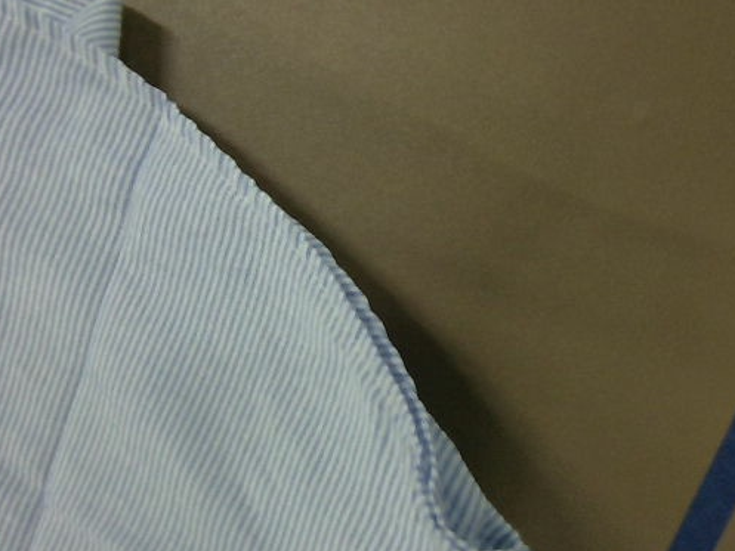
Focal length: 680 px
quick check: the surface at column 555, row 276 or the surface at column 101, row 324 closer to cam?

The surface at column 555, row 276

what is distance of the surface at column 284, row 217 to the camera
Measure in metres.

Approximately 0.191 m

How far is the surface at column 79, row 372 from where the picture was taken? Measure in metres.

Approximately 0.217 m

Can you tell if the surface at column 14, row 149 is more than 0.3 m away from the camera?

Nope

is the surface at column 52, row 56 further away than 0.1 m from cam

Yep

